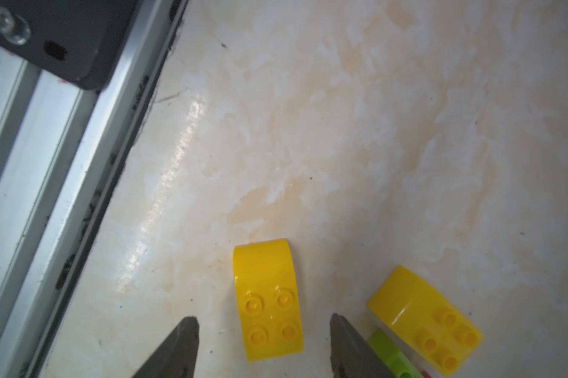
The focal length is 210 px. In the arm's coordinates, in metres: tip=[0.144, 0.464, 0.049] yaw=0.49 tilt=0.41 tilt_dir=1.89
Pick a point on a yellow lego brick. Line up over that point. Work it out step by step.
Yellow lego brick: at (268, 301)
Spot straight below the gripper: (265, 309)
Offset right in the picture: about 0.001 m
Offset up in the picture: about 0.003 m
Picture right, in the arm's axes = (cos(yaw), sin(yaw)) = (cos(0.49), sin(0.49)) = (0.882, 0.471)
Picture up, in the arm's axes = (-sin(yaw), cos(yaw)) = (-0.471, 0.882)
Move = offset right * picture right + offset up * picture up = 0.001 * (0.882, 0.471) + 0.003 * (-0.471, 0.882) = (-0.001, 0.003) m
Target = tip + move = (0.144, 0.464) + (-0.001, 0.003) = (0.143, 0.467) m
Length of the move = sqrt((-0.001)^2 + 0.003^2) = 0.003 m
Lined up already (within 0.02 m)? 0.003 < 0.02, so yes
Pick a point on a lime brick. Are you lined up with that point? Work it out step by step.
Lime brick: at (389, 353)
Spot straight below the gripper: (265, 309)
Offset right in the picture: about 0.071 m
Offset up in the picture: about -0.031 m
Picture right, in the arm's axes = (cos(yaw), sin(yaw)) = (cos(0.49), sin(0.49)) = (0.882, 0.471)
Picture up, in the arm's axes = (-sin(yaw), cos(yaw)) = (-0.471, 0.882)
Move = offset right * picture right + offset up * picture up = 0.071 * (0.882, 0.471) + (-0.031) * (-0.471, 0.882) = (0.077, 0.006) m
Target = tip + move = (0.144, 0.464) + (0.077, 0.006) = (0.221, 0.470) m
Length of the move = sqrt(0.077^2 + 0.006^2) = 0.077 m
Lined up (within 0.02 m)? 0.077 >= 0.02, so no
